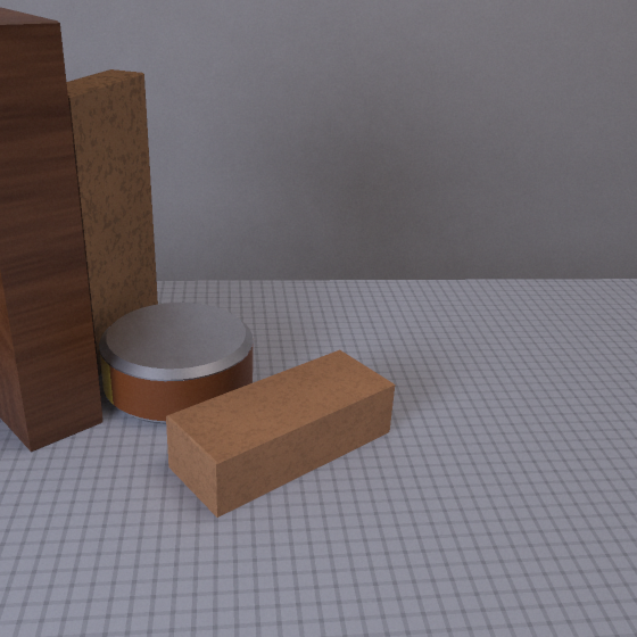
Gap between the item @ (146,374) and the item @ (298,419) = 2.0 cm
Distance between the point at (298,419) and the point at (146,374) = 8.6 cm
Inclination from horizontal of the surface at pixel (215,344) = 0 degrees
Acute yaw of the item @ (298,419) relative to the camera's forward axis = 49 degrees
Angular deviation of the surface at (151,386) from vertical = 0 degrees
